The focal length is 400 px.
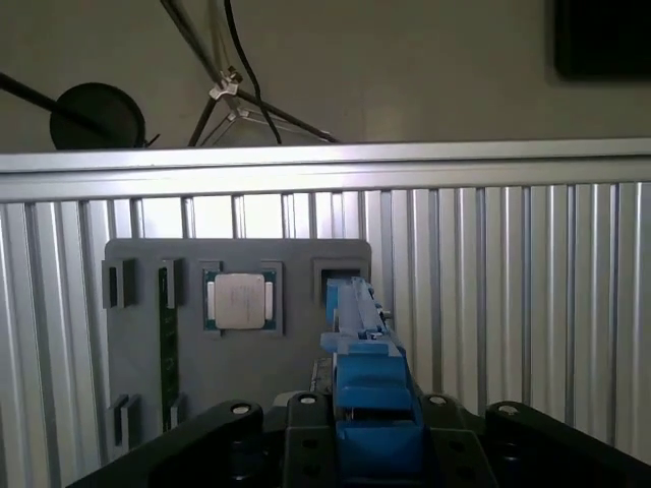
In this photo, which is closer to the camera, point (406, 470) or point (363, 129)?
point (406, 470)

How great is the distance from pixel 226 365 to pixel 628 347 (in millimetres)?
350

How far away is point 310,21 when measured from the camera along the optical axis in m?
1.100

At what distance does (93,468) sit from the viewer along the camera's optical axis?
322 mm

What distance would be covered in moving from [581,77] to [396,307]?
1.222m

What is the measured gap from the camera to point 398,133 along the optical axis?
1140 millimetres

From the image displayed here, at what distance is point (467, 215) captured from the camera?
332 mm

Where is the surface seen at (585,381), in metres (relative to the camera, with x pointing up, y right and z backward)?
(-0.120, 0.229, -0.349)

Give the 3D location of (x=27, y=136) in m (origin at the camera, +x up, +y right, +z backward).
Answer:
(0.301, -0.822, -1.081)

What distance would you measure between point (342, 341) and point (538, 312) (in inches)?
11.11

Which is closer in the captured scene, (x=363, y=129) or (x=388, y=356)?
(x=388, y=356)

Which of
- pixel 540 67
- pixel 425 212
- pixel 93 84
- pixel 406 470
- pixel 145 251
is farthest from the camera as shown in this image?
pixel 540 67

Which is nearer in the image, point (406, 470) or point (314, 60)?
point (406, 470)

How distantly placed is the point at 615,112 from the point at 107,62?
1.472 metres

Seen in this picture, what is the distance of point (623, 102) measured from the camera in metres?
1.181

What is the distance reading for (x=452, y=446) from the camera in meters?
0.083

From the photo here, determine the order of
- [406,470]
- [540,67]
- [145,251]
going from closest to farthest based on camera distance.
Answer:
[406,470] → [145,251] → [540,67]

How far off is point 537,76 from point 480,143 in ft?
3.461

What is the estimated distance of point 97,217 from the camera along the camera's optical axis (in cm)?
30.9

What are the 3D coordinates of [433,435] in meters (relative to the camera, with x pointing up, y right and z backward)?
(-0.041, 0.023, -0.086)

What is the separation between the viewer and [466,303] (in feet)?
1.105

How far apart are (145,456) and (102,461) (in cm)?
31.5

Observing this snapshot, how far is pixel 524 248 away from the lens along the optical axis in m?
0.339
